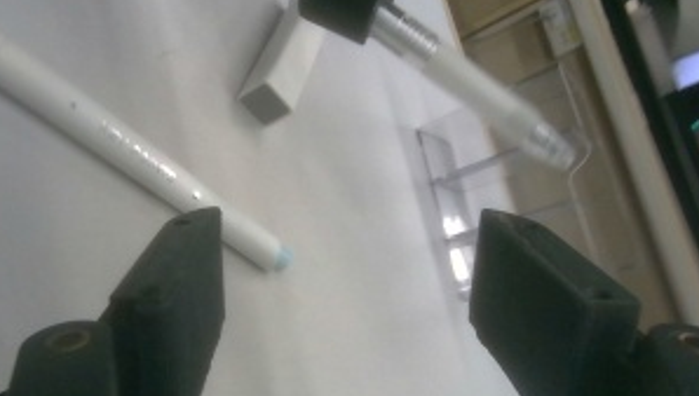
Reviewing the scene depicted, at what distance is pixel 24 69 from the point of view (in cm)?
13.3

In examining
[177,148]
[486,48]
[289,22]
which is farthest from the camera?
[486,48]

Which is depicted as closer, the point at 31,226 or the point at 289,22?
the point at 31,226

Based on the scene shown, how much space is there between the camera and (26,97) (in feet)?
0.446

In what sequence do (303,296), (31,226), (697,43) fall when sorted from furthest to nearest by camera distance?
(697,43) → (303,296) → (31,226)

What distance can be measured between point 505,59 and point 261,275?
5.482 feet

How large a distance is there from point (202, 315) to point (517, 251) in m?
0.053

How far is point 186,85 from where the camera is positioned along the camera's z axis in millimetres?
199

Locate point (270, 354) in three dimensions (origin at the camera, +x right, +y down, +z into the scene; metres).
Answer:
(-0.030, 0.060, 0.190)

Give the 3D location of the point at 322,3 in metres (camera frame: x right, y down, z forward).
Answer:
(-0.008, -0.057, 0.150)

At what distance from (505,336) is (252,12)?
0.215 metres

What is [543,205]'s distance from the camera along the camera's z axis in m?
0.319

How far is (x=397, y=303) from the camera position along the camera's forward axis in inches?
10.99

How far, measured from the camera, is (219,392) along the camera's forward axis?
166mm

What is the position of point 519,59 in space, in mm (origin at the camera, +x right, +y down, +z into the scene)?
(534, -438, 1683)

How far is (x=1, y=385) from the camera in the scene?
114mm

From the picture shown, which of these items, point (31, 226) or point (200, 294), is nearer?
point (200, 294)

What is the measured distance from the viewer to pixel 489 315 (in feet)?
0.311

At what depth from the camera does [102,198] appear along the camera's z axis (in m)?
0.152

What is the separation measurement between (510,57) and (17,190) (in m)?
1.738

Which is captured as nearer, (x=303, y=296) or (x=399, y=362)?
(x=303, y=296)

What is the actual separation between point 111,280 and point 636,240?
134.0 centimetres

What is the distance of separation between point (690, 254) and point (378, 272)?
45.79 inches
